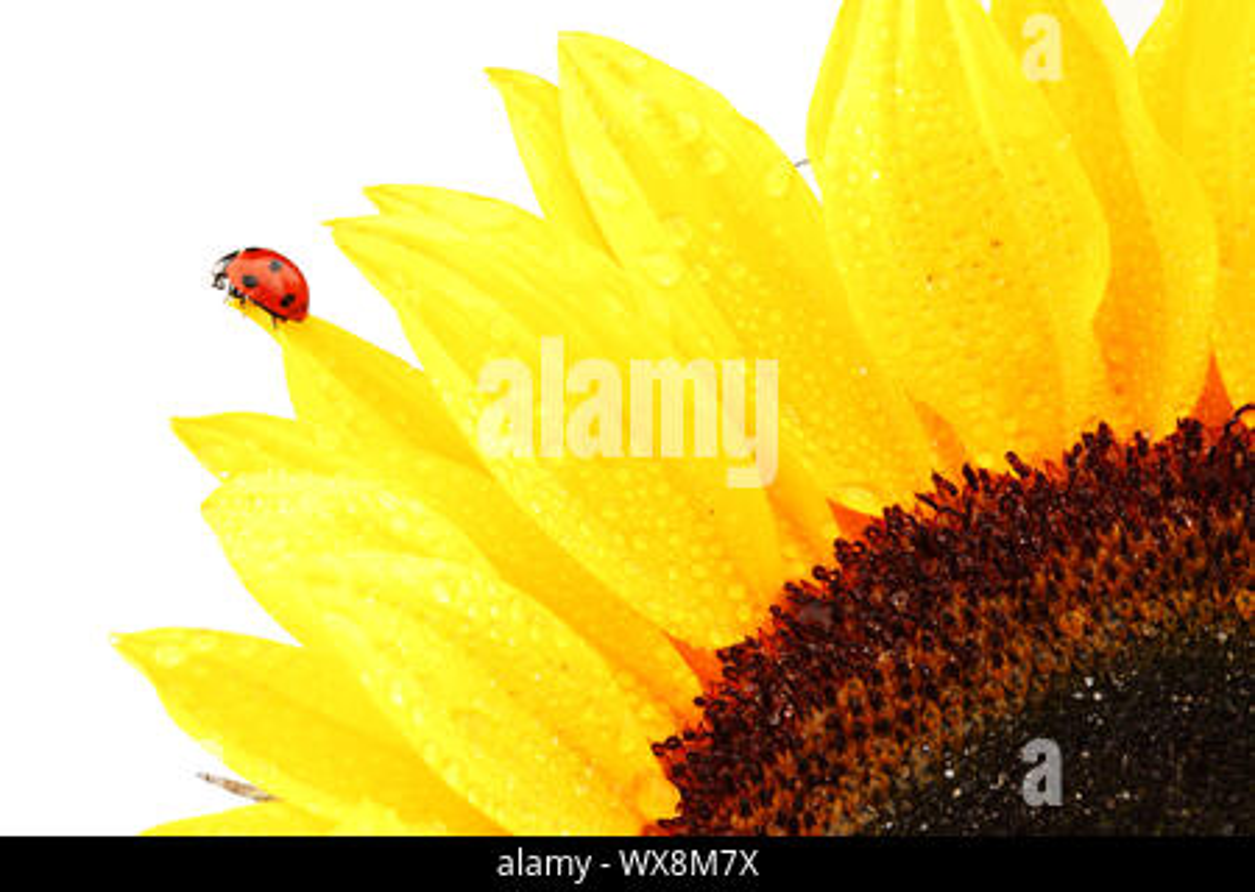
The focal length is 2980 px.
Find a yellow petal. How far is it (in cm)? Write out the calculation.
Location: (442, 531)
Edge pixels: (202, 425), (693, 675)
Apparent span = sqrt((693 - 202)^2 + (675 - 425)^2) = 551 px
Real span ≈ 3.7 cm
Distance = focal length * real span / apparent span = 2980 * 3.7 / 551 = 20.0 cm
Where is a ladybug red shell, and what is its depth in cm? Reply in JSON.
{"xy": [266, 282], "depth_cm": 21.6}
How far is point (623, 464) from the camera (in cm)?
20.4
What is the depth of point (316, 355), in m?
0.210
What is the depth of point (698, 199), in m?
0.210
